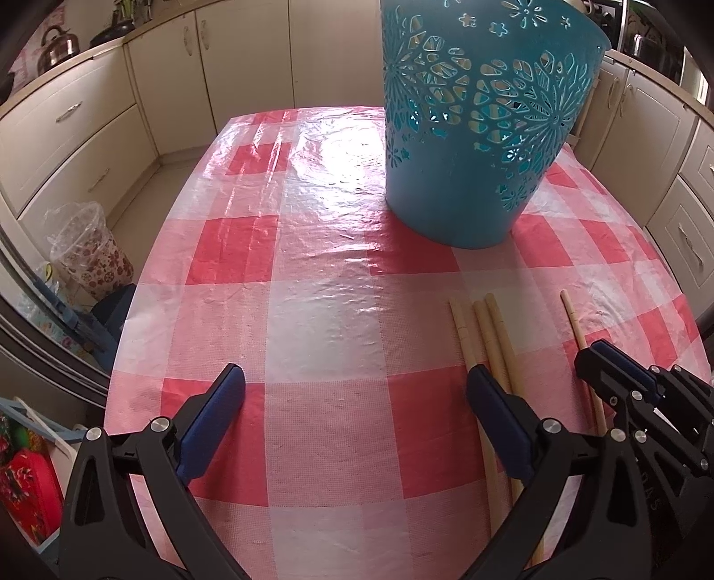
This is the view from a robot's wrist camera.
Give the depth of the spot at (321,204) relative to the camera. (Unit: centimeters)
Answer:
Roughly 18.5 centimeters.
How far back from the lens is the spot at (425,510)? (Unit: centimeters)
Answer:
The camera is 8.3 centimeters from the spot at (425,510).
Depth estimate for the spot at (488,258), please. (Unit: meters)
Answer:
It's about 0.164 meters away.
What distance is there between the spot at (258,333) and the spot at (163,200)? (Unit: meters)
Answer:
It comes to 1.144 meters.
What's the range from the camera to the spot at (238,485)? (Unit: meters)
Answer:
0.085 meters.
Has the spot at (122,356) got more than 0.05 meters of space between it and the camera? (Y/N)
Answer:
Y
